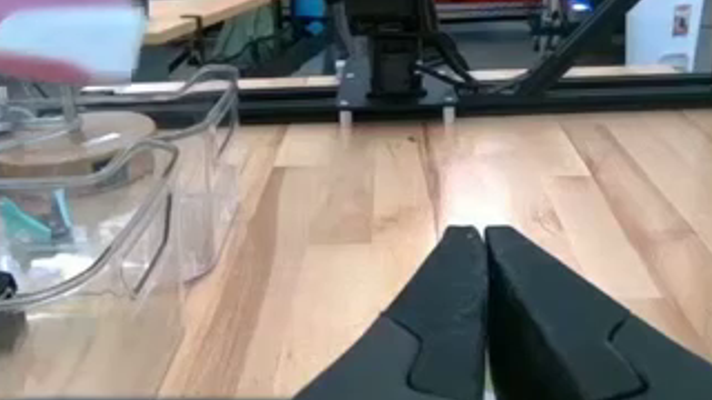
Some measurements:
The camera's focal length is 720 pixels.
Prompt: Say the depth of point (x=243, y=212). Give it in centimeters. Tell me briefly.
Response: In this image, the depth of point (x=243, y=212) is roughly 59.9 cm.

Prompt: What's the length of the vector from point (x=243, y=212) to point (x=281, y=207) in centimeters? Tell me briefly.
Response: Straight-line distance, point (x=243, y=212) to point (x=281, y=207): 3.0 cm.

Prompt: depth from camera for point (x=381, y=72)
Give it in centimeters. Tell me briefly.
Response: The depth of point (x=381, y=72) is 77.3 cm.

